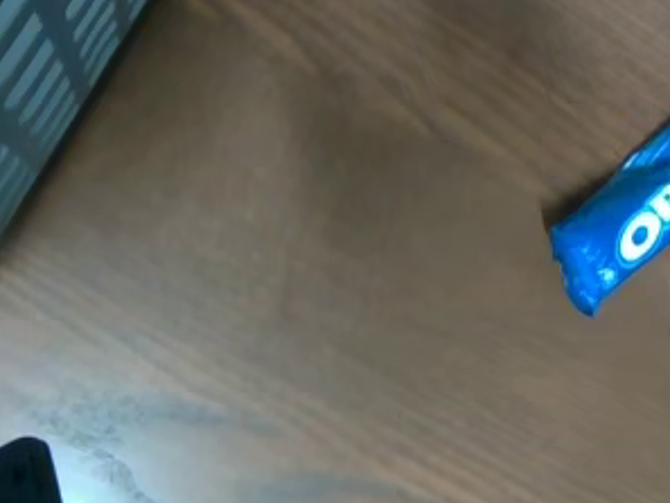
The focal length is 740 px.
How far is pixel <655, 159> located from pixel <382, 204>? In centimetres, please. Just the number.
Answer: 16.4
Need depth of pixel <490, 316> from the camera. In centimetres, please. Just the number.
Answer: 40.9
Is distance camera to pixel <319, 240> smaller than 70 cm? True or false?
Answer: true
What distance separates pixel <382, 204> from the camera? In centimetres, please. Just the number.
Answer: 40.6
